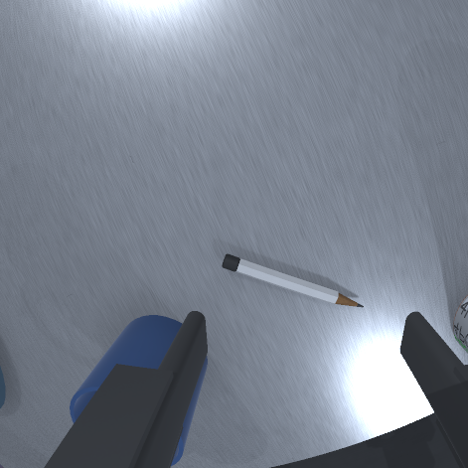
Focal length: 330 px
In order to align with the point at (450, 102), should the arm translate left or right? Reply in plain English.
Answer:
Right, that's it.
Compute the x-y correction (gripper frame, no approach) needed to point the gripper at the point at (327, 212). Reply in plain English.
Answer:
2.2 cm right and 3.2 cm up.
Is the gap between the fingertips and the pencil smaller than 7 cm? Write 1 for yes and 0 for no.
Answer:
0
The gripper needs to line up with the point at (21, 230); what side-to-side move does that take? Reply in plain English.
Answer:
23.3 cm left to line up with the point at (21, 230).
